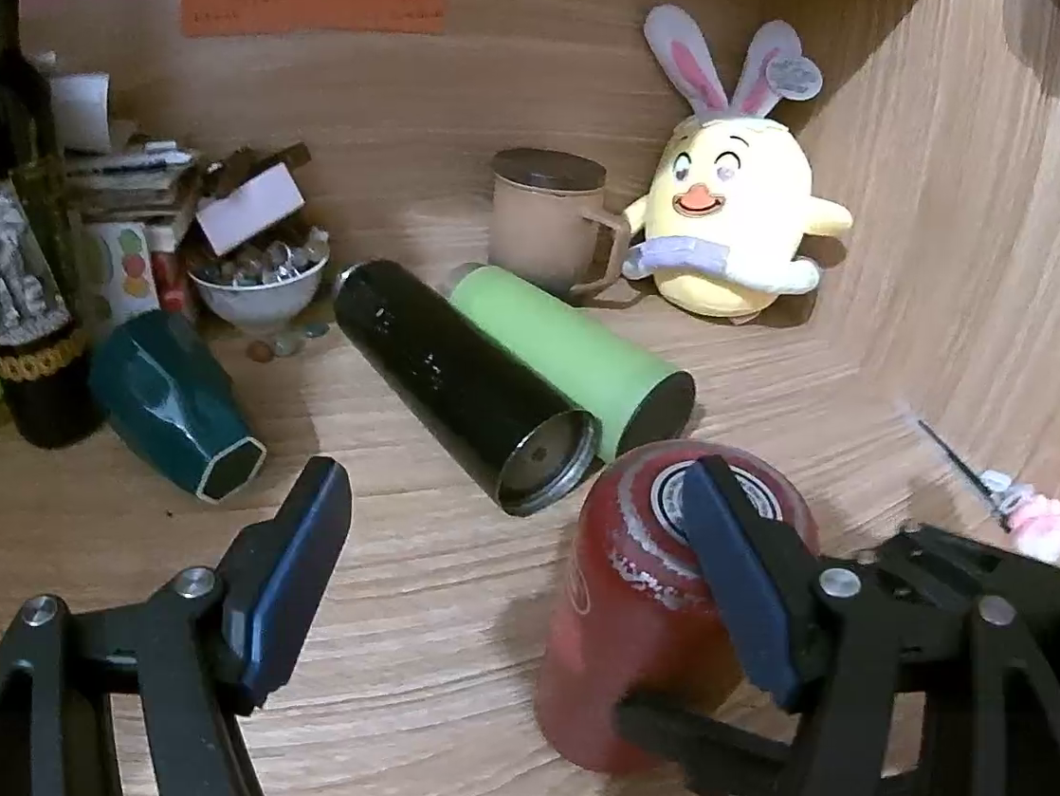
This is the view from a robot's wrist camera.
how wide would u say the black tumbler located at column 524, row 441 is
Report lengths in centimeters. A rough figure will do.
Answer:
6 cm.
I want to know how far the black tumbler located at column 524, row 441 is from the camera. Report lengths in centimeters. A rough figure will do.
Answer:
26 cm.
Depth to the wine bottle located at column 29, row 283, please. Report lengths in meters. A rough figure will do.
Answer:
0.22 m.
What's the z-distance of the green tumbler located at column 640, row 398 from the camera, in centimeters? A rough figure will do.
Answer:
29 cm.
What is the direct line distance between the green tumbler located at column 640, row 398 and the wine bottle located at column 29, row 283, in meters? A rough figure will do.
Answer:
0.32 m.
